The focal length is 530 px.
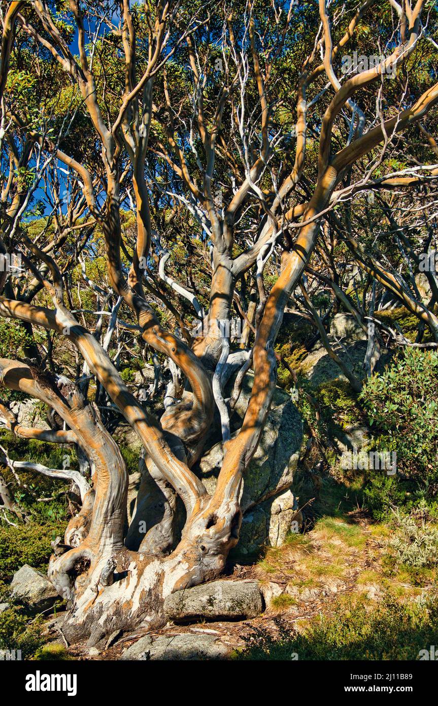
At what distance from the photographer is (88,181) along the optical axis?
29.9 ft

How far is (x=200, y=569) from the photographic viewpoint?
792 centimetres

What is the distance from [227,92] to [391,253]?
6568mm

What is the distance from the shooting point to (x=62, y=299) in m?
8.80

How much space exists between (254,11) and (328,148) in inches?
232

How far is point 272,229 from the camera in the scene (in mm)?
10766

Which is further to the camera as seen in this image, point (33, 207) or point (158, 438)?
point (33, 207)

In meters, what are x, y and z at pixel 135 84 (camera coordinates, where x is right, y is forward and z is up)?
(-1.35, 8.59, 4.34)

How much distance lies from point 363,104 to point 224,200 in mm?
4796

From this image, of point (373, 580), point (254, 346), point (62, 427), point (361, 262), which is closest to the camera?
point (373, 580)

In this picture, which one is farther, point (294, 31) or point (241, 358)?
point (294, 31)

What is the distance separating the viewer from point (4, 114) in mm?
8219

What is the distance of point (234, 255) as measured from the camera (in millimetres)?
20906

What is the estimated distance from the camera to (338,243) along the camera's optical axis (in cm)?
1625

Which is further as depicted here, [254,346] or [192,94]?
[192,94]

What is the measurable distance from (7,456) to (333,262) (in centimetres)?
928

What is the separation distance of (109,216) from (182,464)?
4.16 metres

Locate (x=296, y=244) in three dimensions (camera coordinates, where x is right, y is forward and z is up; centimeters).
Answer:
(137, 936, 191)

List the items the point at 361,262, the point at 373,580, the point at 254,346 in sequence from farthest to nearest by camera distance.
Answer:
the point at 361,262 → the point at 254,346 → the point at 373,580

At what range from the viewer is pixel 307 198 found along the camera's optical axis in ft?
47.1

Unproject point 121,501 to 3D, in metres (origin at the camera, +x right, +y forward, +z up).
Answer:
(-1.58, 8.55, -2.38)

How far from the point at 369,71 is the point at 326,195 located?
6.54 feet

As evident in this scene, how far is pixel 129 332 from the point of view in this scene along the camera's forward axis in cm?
1797
